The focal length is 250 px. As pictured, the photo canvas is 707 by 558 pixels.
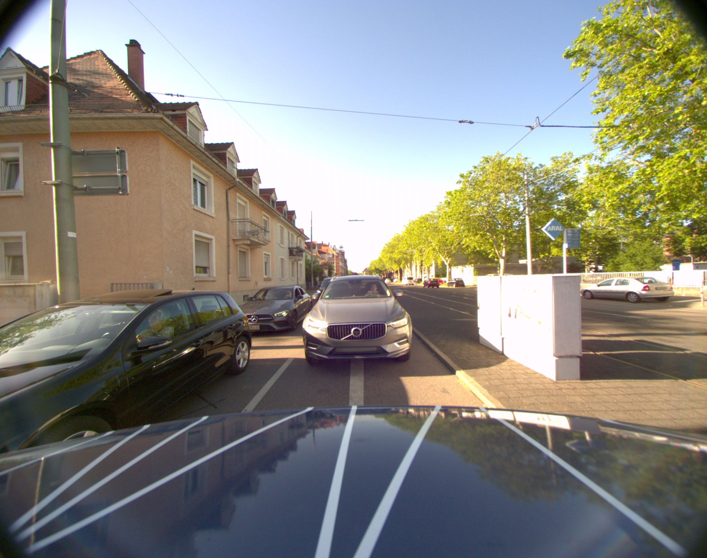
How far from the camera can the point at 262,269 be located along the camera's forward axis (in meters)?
19.1

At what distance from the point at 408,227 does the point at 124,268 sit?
5735 cm

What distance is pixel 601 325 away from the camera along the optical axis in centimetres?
727

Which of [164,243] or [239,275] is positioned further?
[239,275]

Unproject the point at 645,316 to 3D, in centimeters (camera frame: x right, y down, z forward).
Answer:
(1037, 122, 887)

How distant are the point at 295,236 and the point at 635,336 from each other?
27.9 m

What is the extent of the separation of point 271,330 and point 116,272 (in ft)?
23.2

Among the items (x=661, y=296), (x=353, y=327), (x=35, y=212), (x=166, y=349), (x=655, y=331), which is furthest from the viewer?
(x=661, y=296)

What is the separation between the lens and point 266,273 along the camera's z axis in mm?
20779

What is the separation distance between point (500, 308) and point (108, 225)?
507 inches

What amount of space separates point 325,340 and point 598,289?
19.8 m

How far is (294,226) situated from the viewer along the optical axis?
26.5 meters

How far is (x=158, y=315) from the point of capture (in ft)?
9.10

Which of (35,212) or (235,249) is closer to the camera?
(35,212)

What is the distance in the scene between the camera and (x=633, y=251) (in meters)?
21.8

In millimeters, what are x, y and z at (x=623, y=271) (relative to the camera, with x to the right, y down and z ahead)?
(24118, -905, 22304)

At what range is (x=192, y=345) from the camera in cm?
309

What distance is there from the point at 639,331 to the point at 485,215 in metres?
22.9

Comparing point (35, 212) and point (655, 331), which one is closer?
point (655, 331)

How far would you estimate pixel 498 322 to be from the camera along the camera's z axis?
14.7ft

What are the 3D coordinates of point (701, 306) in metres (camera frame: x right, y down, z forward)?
(15.80, 1.14, 11.33)

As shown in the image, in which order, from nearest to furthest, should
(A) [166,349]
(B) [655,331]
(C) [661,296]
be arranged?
(A) [166,349] → (B) [655,331] → (C) [661,296]

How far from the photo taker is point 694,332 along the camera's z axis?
6.16 m
